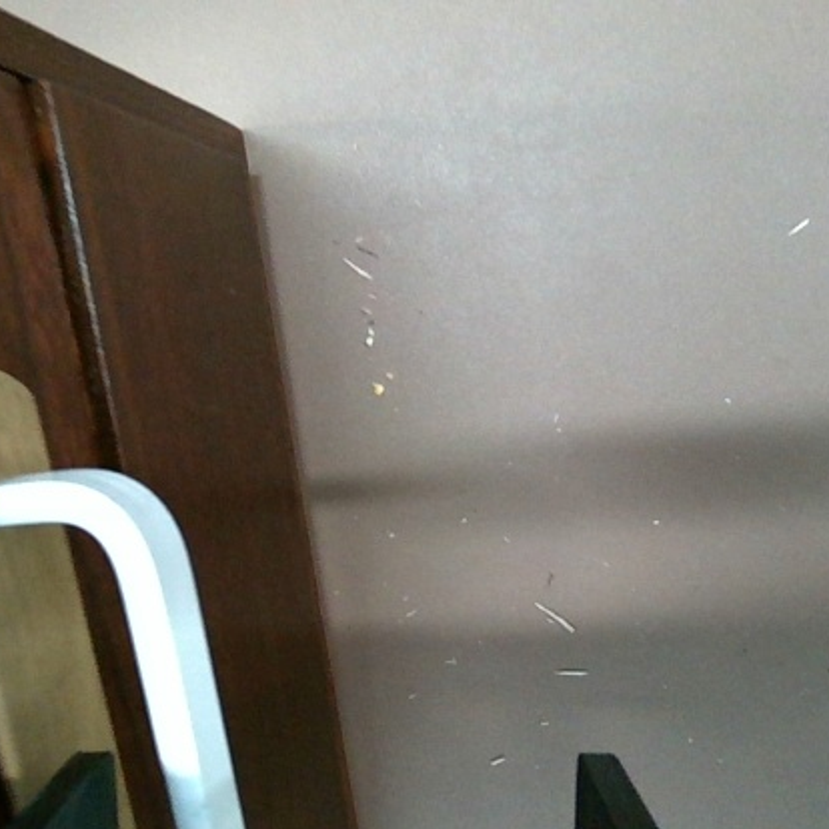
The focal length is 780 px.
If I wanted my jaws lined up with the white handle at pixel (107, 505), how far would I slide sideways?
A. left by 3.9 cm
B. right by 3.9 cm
A

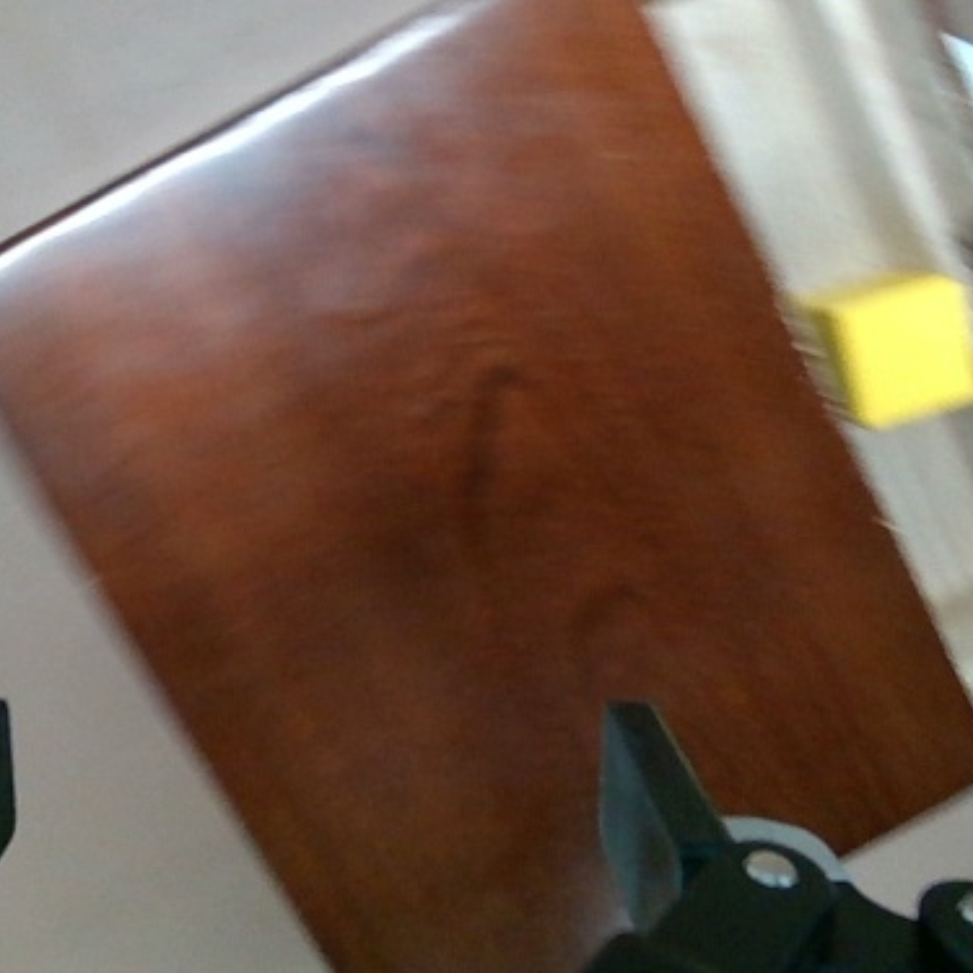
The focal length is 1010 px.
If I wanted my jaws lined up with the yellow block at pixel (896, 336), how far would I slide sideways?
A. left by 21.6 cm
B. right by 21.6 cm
B

